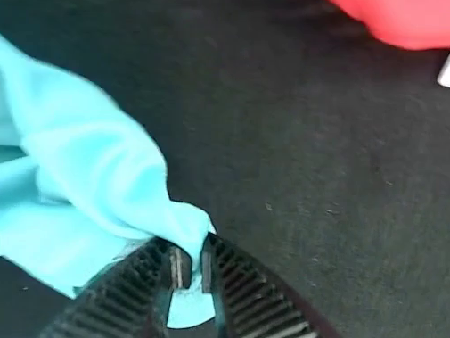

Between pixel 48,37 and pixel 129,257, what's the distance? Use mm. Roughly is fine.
97 millimetres
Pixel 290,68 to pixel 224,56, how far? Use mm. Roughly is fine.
26 millimetres
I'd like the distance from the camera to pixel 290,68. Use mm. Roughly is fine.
162 millimetres
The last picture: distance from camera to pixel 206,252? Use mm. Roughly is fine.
124 millimetres
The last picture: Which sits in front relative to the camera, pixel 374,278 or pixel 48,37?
pixel 48,37
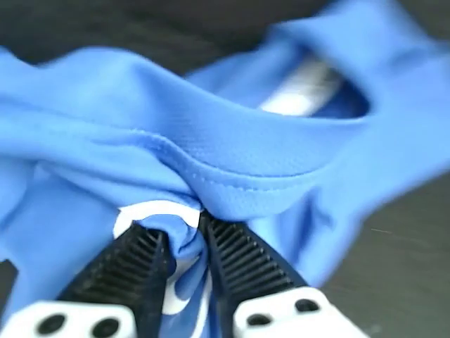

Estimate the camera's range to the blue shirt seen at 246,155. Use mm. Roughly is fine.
108 millimetres
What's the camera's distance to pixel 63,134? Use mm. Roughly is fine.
104 millimetres
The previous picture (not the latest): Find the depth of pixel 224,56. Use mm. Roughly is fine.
160 millimetres
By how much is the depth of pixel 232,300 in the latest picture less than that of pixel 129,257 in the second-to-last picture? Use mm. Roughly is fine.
32 millimetres
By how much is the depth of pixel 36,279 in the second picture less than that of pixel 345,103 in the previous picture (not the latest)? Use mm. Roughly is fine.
48 millimetres
